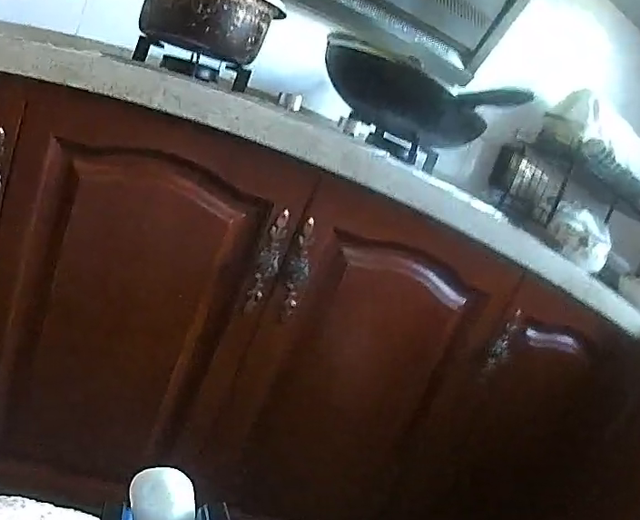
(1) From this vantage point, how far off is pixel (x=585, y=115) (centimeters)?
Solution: 128.1
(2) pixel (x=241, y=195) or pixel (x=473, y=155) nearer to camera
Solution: pixel (x=241, y=195)
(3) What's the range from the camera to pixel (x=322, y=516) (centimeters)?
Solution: 97.8
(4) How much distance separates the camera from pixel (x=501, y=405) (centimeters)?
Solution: 99.8
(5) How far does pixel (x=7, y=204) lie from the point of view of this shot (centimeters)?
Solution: 66.5
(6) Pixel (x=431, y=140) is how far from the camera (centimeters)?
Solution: 103.9
